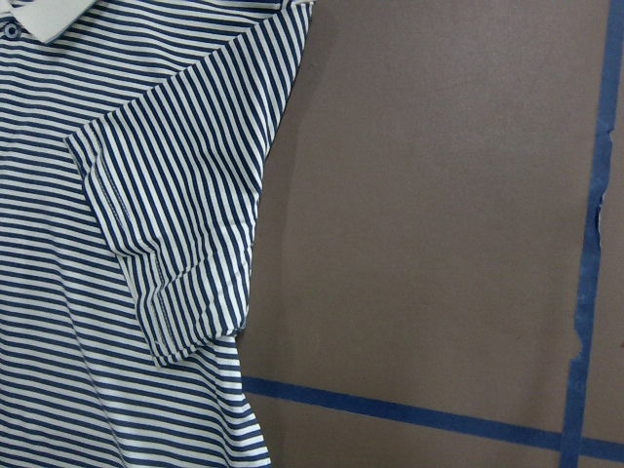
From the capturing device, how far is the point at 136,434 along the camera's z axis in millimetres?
267

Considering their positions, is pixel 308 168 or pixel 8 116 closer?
pixel 308 168

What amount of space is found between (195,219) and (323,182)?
8.2cm

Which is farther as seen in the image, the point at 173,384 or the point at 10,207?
the point at 10,207

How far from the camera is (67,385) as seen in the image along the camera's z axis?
11.01 inches

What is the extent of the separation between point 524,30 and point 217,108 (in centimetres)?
19.4

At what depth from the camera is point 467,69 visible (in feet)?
0.898

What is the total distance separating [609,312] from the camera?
9.82 inches

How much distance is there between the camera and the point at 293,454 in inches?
10.35

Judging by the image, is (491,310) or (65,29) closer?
(491,310)

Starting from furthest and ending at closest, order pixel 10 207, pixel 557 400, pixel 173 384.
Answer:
pixel 10 207 → pixel 173 384 → pixel 557 400

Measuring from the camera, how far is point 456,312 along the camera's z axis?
26.0cm

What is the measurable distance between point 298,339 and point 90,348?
126 millimetres

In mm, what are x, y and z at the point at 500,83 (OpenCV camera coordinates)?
(112, -90, 270)

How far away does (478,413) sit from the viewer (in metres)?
0.253

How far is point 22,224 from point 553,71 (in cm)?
34.7

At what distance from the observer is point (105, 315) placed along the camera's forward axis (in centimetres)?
27.9

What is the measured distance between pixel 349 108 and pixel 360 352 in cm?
14.9

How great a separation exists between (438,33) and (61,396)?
32.4cm

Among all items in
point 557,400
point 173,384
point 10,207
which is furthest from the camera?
point 10,207

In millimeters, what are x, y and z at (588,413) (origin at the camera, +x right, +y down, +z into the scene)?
(150, 99, 246)

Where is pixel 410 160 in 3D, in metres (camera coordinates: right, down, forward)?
(0.059, -0.044, 0.273)

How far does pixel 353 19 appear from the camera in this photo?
0.287m
